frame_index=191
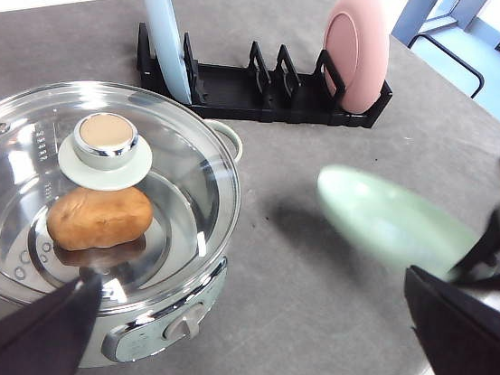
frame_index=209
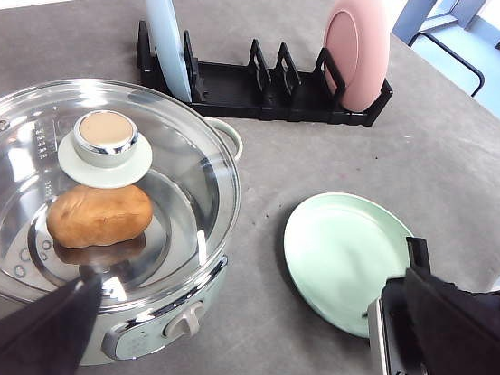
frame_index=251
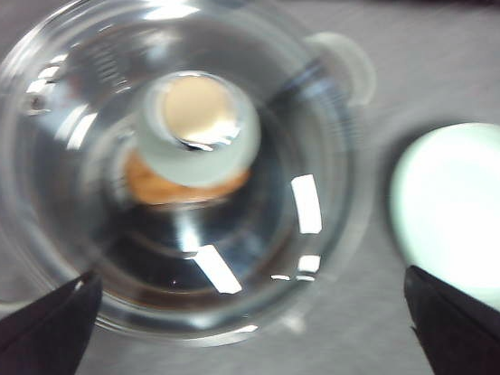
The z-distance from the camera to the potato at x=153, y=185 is 12 in.
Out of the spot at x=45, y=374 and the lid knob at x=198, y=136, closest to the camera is the spot at x=45, y=374.
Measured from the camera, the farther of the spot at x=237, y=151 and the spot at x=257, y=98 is the spot at x=257, y=98.
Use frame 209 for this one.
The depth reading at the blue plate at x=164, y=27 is 20 in.
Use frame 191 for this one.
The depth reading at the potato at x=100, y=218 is 15 in.
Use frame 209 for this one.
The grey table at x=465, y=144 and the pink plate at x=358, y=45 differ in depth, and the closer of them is the pink plate.
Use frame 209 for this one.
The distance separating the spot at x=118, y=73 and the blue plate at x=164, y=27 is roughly 7 in.
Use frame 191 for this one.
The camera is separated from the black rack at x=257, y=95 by 28 in.
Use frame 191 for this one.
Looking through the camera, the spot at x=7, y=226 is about 15 in away.
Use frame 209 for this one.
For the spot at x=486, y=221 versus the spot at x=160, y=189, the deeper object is the spot at x=486, y=221.
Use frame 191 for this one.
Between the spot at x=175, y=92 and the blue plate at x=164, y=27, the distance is 4 in.
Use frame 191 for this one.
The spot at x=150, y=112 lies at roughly 17 in from the camera.
